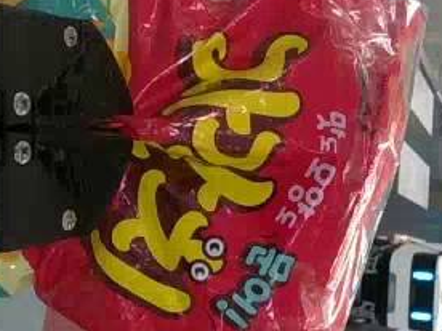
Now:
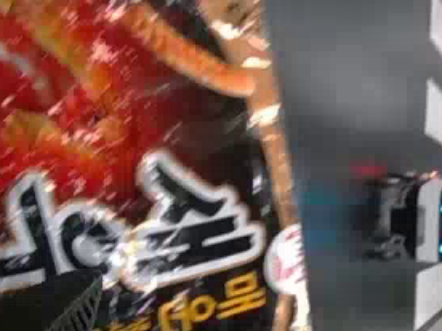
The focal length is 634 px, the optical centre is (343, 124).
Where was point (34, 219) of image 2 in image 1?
out of view
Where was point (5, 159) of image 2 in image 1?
out of view
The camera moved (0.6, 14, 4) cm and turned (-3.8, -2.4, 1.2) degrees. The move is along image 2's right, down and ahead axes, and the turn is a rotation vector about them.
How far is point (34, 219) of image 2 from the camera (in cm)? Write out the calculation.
In image 1: out of view, so can't triangulate
Estimated depth ≈ 18.4 cm
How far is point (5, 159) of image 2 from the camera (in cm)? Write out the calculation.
In image 1: out of view, so can't triangulate
Estimated depth ≈ 18.3 cm
